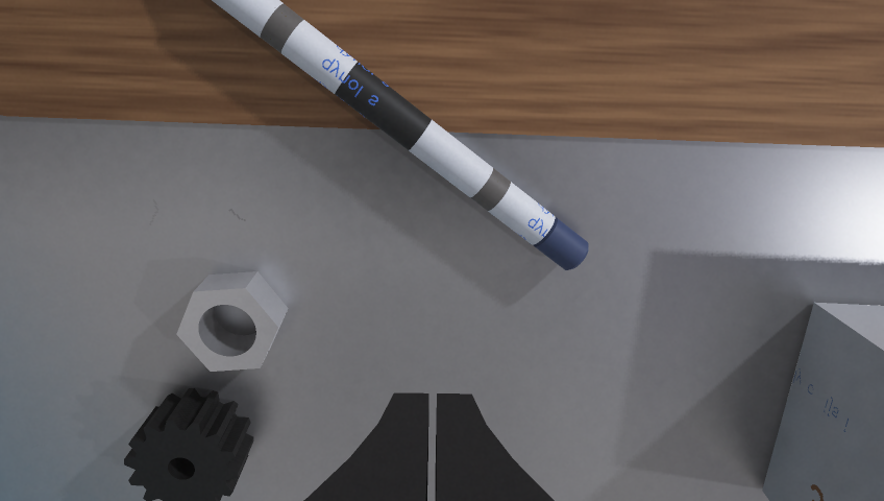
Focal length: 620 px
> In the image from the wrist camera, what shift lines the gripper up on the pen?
Left: 0.007 meters; up: 0.032 meters.
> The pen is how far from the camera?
0.164 meters.
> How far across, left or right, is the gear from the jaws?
Left: 0.072 meters.
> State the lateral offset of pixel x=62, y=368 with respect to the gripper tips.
Left: 0.119 meters.
